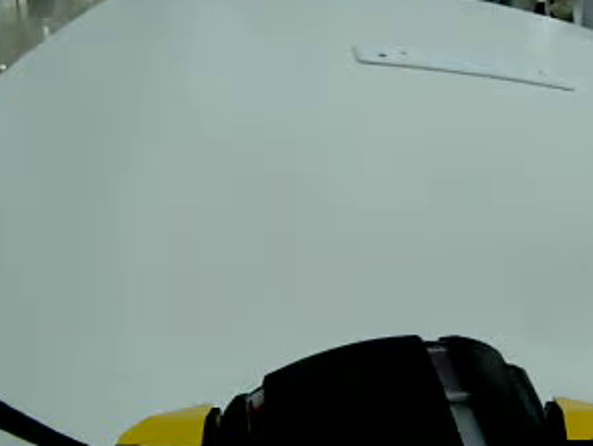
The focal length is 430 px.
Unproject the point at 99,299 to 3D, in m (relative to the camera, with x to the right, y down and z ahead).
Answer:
(-0.100, 0.038, 0.196)

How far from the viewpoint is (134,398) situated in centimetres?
15.9

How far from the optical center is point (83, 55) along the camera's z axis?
0.443 metres

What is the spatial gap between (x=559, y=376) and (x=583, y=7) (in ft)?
5.013

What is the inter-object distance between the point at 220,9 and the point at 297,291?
0.546m

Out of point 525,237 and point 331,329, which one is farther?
point 525,237

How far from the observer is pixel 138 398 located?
16.0 centimetres

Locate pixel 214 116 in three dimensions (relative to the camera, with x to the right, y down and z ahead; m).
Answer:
(-0.068, -0.083, 0.333)

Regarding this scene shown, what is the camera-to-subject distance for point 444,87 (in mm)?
403

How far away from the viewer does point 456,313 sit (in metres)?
0.194

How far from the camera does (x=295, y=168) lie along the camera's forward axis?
28.2 cm

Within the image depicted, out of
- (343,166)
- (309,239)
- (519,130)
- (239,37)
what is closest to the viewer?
(309,239)

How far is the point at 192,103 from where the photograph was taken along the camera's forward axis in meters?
0.348

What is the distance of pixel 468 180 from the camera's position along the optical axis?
279 millimetres

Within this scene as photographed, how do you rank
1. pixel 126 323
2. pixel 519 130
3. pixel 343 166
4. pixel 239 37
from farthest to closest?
pixel 239 37, pixel 519 130, pixel 343 166, pixel 126 323

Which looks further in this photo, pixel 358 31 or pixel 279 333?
pixel 358 31

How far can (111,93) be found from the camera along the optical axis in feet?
1.195

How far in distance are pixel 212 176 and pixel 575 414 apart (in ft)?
0.783

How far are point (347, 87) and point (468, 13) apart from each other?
52.9cm

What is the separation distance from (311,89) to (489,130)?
0.164 meters

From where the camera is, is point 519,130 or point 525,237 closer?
point 525,237

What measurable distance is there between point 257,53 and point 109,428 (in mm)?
399

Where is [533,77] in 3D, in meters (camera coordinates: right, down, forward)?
(0.298, -0.190, 0.466)
